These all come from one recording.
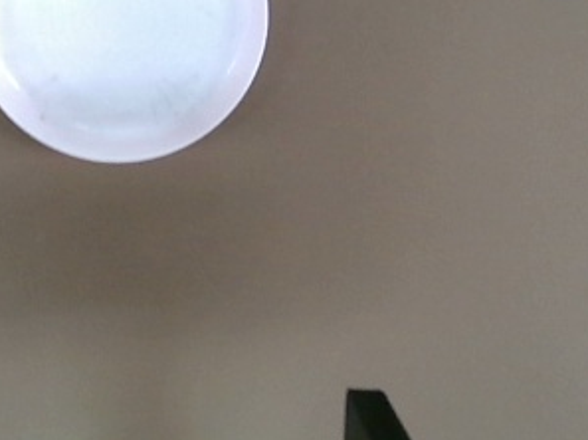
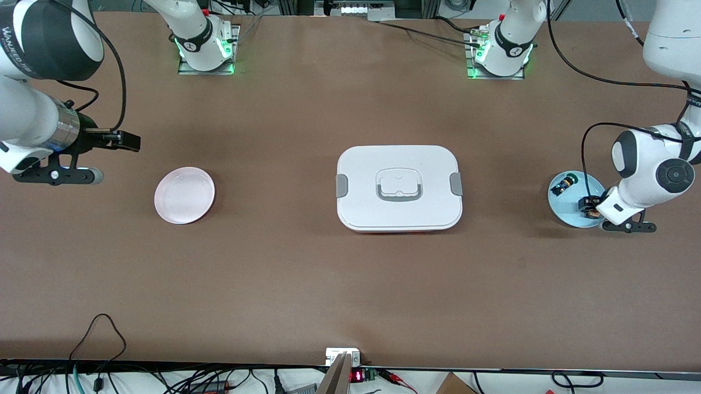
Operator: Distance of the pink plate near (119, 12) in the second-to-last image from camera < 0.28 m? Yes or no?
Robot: no
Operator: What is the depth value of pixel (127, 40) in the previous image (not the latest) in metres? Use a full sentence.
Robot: Along the camera's viewing axis, pixel (127, 40) in the previous image (not the latest) is 0.475 m out.
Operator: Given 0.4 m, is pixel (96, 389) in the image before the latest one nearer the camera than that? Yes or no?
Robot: no
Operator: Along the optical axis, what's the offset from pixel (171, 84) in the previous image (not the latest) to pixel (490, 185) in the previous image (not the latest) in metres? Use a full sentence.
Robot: How much farther pixel (490, 185) in the previous image (not the latest) is than pixel (171, 84) in the previous image (not the latest) from the camera: 0.101 m.
